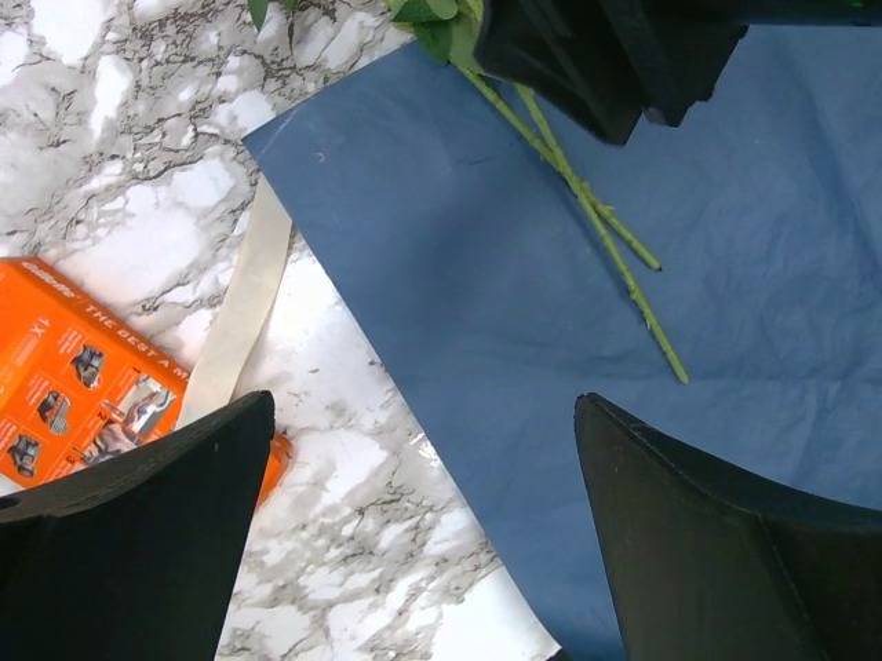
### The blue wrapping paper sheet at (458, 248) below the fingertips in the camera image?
No.

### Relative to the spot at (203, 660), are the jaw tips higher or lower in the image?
The jaw tips are higher in the image.

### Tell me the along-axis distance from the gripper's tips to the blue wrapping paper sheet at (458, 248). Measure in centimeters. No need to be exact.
Moving straight along its axis, the tool tip reaches the level of the blue wrapping paper sheet at (458, 248) after 14 centimeters.

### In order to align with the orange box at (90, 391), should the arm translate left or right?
Relative to the end effector, the orange box at (90, 391) falls on the left.

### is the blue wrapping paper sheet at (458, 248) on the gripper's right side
Yes.

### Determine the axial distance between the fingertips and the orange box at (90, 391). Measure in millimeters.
The remaining forward travel before the fingers are even with the orange box at (90, 391) is 76 millimeters.

